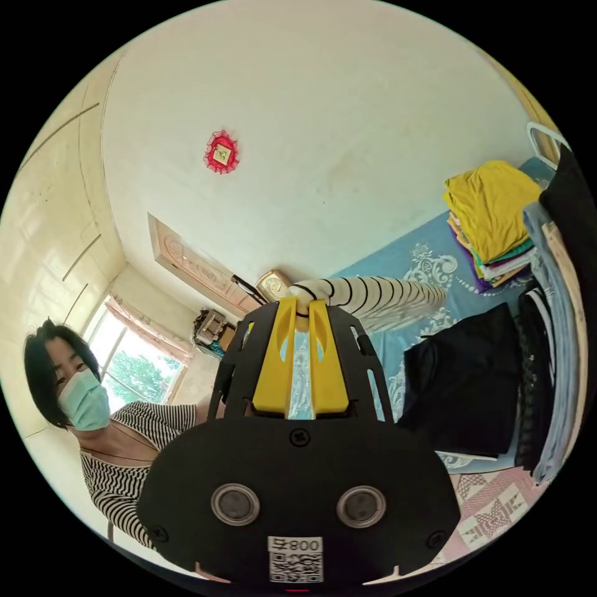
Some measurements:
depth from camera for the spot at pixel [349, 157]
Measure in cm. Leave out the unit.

57.1

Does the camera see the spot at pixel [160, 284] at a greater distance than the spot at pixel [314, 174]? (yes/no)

yes

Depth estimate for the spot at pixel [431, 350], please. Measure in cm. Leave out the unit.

36.2

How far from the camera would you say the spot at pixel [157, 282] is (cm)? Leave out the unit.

255.4

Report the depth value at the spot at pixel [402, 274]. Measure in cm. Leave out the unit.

65.6

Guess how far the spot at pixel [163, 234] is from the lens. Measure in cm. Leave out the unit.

151.5

